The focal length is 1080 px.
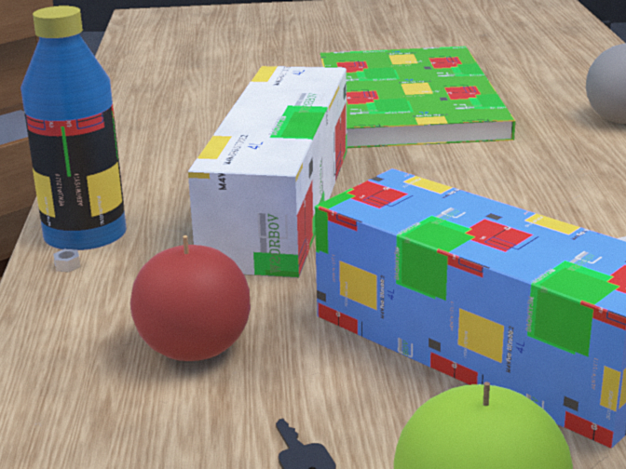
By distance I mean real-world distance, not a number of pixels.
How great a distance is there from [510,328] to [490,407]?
10.7 cm

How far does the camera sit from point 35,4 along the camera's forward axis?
1.721 meters

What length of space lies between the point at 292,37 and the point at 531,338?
715mm

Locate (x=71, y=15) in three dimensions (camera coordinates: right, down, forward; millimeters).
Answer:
(-154, -139, 682)

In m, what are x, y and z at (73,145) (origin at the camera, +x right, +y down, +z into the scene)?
(-0.157, -0.058, 0.701)

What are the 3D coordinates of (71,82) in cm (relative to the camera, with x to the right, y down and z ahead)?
(-15.5, -9.8, 68.7)

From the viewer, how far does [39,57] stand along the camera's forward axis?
0.690 metres

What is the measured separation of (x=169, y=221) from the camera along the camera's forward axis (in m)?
0.773

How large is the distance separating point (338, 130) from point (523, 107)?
220 mm

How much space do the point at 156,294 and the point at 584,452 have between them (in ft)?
0.761

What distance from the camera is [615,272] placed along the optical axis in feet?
1.755

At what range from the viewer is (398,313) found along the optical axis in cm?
59.8

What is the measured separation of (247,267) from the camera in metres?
0.694

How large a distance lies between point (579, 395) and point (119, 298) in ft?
0.955

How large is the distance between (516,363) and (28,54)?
57.16 inches

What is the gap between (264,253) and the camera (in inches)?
27.05

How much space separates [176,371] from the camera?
597 mm

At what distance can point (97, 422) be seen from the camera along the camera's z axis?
557mm
